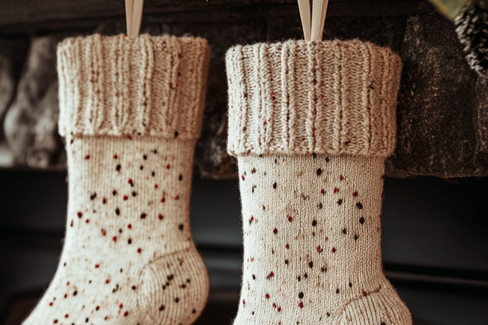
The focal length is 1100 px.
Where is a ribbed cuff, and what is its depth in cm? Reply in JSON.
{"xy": [313, 98], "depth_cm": 97.8}
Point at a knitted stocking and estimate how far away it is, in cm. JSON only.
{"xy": [301, 265], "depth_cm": 102.1}
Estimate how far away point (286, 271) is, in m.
1.027
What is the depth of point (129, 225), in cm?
111.7
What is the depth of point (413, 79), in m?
1.033
